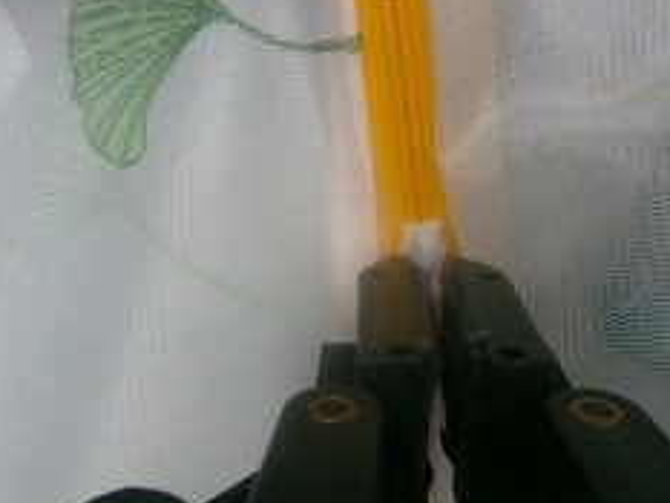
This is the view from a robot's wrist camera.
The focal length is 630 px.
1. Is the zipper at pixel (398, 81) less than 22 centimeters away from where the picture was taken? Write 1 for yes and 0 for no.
1
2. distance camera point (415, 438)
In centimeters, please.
7.3 centimeters
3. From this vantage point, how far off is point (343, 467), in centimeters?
6.0 centimeters
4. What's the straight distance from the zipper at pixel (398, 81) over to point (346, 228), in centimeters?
2.5 centimeters
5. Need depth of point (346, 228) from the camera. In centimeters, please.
10.4 centimeters
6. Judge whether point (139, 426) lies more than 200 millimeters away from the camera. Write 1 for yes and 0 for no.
0
